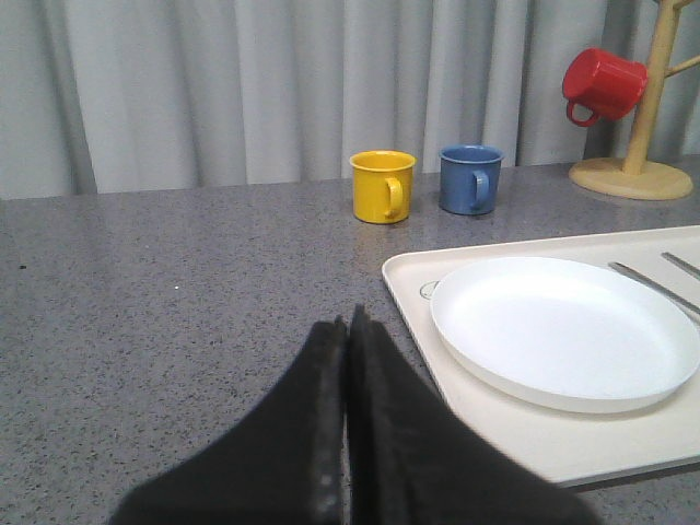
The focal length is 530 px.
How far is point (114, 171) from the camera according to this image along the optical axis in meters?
0.731

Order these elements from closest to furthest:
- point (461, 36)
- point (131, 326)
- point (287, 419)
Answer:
1. point (287, 419)
2. point (131, 326)
3. point (461, 36)

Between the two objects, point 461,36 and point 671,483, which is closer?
point 671,483

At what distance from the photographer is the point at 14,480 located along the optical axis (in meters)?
0.300

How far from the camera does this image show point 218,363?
39.2cm

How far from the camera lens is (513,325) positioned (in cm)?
42.9

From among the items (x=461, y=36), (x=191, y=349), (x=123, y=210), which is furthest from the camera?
(x=461, y=36)

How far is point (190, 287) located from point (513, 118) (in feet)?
1.773

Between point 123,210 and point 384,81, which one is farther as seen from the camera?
point 384,81

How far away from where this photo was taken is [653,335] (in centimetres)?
40.4

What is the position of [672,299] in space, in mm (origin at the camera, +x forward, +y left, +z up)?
(464, -275, -52)

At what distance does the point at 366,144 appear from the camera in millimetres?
783

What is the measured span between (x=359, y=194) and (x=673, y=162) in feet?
1.748

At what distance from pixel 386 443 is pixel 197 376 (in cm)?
33.2

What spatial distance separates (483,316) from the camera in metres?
0.441

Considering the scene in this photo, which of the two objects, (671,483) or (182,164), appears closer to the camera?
(671,483)

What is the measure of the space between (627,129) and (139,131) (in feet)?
2.337

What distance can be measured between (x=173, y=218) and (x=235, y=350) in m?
0.303

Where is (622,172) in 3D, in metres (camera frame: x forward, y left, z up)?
(0.755, -0.380, 0.092)

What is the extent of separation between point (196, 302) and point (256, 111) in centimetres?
34.9

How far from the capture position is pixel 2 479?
30.1 cm

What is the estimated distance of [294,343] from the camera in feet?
1.352

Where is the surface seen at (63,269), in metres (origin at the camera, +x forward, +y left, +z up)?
(0.533, 0.283, -0.031)
